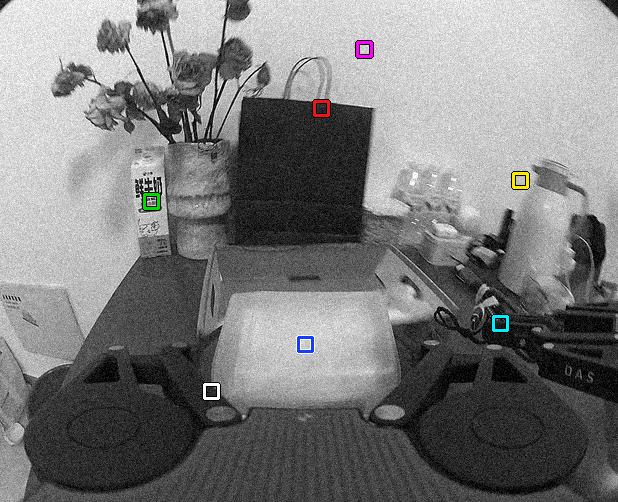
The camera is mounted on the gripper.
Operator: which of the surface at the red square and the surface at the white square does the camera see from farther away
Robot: The surface at the red square
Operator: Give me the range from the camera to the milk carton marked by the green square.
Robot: 503 mm
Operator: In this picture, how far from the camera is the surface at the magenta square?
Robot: 507 mm
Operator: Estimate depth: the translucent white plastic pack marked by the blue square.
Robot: 117 mm
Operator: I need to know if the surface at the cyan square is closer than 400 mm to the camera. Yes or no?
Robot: Yes
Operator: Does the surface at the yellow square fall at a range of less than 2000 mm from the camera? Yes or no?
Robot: Yes
